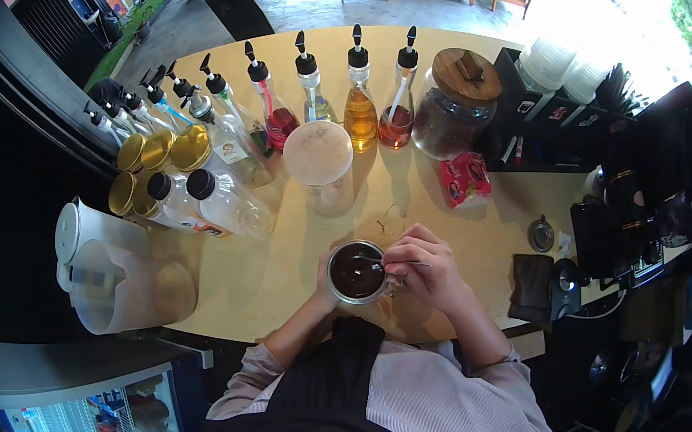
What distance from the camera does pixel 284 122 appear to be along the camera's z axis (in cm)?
47.5

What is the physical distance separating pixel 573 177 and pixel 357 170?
634mm

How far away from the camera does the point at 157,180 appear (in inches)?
12.01

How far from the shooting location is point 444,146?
49.4cm

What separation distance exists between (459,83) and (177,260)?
668mm

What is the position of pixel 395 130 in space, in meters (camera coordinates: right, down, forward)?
(0.097, -0.169, 0.498)

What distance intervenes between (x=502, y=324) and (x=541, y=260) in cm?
16.8

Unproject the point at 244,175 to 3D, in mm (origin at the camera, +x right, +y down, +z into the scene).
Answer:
(-233, -92, 571)

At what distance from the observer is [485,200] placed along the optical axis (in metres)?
0.504

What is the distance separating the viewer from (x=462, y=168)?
19.65 inches

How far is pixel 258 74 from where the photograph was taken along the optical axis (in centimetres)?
34.1

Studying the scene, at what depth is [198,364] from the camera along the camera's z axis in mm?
1208

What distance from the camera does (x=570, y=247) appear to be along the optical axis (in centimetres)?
46.8

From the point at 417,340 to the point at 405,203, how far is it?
0.274m

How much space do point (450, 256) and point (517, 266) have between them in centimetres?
32.7

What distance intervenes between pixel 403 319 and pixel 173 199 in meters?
0.479

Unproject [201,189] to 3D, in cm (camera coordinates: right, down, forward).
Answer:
(-18.9, -3.4, 30.9)

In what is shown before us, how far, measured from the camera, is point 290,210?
529mm
